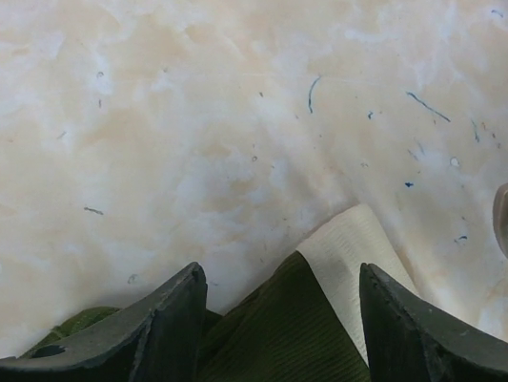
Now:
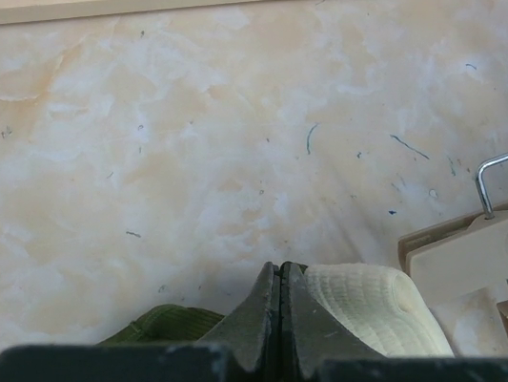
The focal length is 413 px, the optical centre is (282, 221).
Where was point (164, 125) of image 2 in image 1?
[130, 73]
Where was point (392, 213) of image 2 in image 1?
[408, 185]
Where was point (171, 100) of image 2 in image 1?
[138, 41]
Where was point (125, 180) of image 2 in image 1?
[81, 142]
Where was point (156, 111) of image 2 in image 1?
[120, 54]
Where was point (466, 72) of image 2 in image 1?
[492, 20]
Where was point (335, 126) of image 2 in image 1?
[341, 79]
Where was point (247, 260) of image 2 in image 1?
[238, 242]
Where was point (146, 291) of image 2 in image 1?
[111, 283]
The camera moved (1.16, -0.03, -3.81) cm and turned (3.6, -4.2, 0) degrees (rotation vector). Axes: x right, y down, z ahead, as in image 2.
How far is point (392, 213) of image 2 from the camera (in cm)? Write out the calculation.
Match in image 1: (408, 185)
Lens distortion: small
With the camera's turn undone = (408, 185) rotated by (-3.6, 4.2, 0) degrees = (441, 210)
Shift in x = 441 - 392 = 49 px
Pixels from centre = 441 - 282 = 159 px
Depth = (focal length × move right - pixels from centre × move ahead) / shift = (413 × 1.16 - 159 × (-3.81)) / 49 = (479.08 - (-605.79)) / 49 = 1084.87 / 49 = 22.1 cm
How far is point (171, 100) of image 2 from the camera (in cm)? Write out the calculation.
Match in image 1: (138, 41)
Lens distortion: small
With the camera's turn undone = (138, 41) rotated by (-3.6, 4.2, 0) degrees = (174, 75)
Shift in y = 75 - 100 = -25 px
Pixels from centre = 75 - 221 = -146 px
Depth = (focal length × move down - pixels from centre × move ahead) / shift = (413 × (-0.03) - (-146) × (-3.81)) / (-25) = (-12.39 - 556.26) / (-25) = -568.65 / (-25) = 22.7 cm
